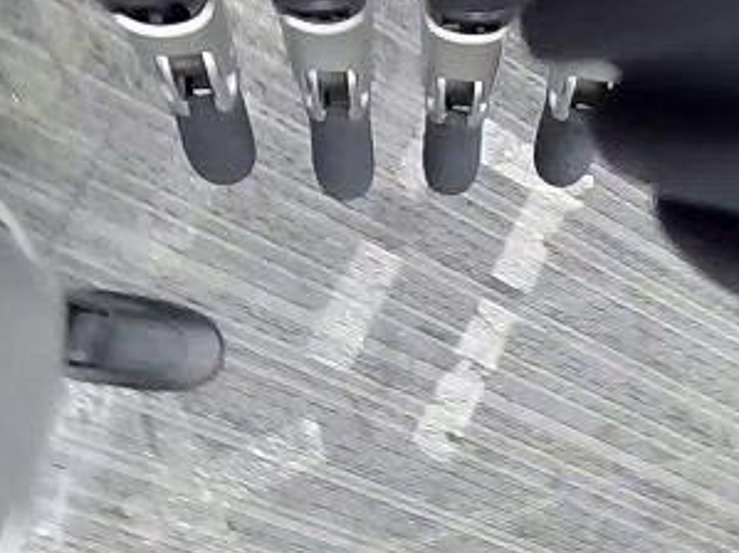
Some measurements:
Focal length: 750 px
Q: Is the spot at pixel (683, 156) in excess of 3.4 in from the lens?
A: no
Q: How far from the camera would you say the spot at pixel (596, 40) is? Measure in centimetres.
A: Maybe 5.9 cm.
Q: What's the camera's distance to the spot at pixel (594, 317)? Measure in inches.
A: Roughly 23.7 in from the viewpoint.
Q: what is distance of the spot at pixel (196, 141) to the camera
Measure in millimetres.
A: Depth: 177 mm.
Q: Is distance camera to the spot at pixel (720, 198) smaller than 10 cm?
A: yes
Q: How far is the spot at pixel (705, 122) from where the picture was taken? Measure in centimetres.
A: Maybe 5.8 cm.
